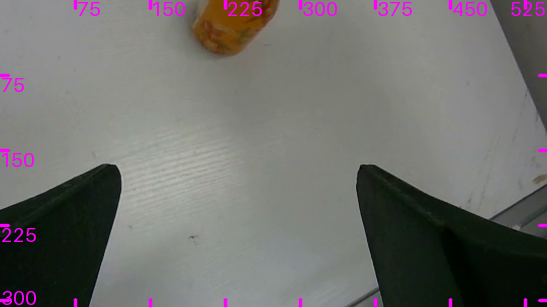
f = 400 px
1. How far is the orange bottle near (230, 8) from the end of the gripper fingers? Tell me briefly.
It's 20 centimeters.
